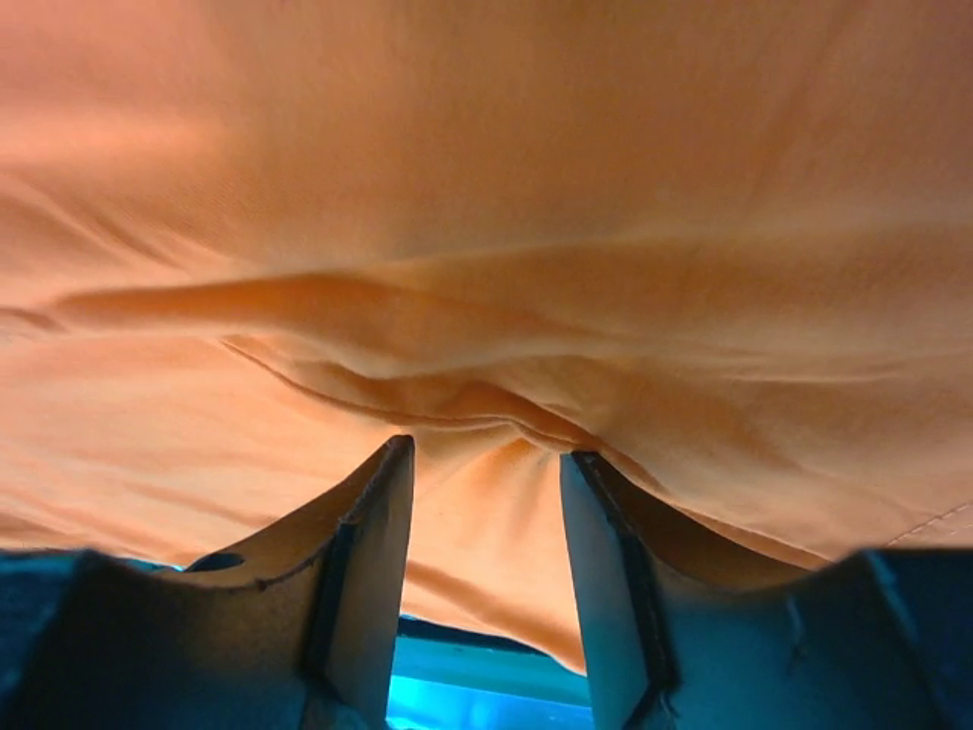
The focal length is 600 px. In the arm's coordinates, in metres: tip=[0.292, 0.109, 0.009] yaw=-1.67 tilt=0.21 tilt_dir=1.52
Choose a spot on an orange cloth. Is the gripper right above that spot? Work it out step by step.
Orange cloth: at (657, 234)
Where the gripper would land: (485, 448)
Gap right in the picture ~ 0.029 m
Gap up in the picture ~ 0.068 m
Picture right, in the arm's axes = (cos(yaw), sin(yaw)) = (cos(-1.67), sin(-1.67)) = (-0.099, -0.995)
Picture up, in the arm's axes = (-sin(yaw), cos(yaw)) = (0.995, -0.099)
Move = gap right * picture right + gap up * picture up = 0.029 * (-0.099, -0.995) + 0.068 * (0.995, -0.099) = (0.065, -0.036) m
Target = tip + move = (0.292, 0.109) + (0.065, -0.036) = (0.357, 0.073) m
Length of the move = sqrt(0.065**2 + (-0.036)**2) = 0.074 m
Lined up (within 0.02 m)? 0.074 >= 0.02, so no
